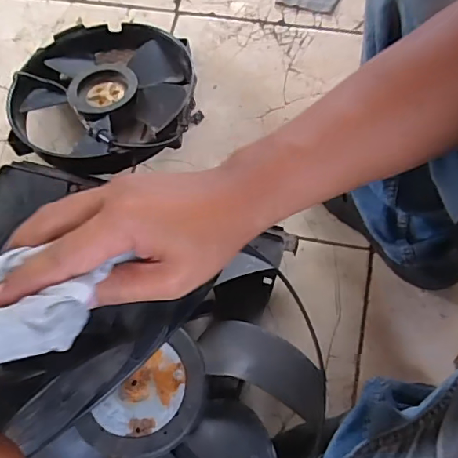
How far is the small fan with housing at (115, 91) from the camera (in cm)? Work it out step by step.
Edge pixels: (6, 113), (201, 113)
Physical span ≈ 32.5 cm
Apparent span = 201 - 6 = 195 px
Focal length ≈ 490 px
Depth = focal length · physical span / apparent span = 490 · 32.5 / 195 = 81.7 cm
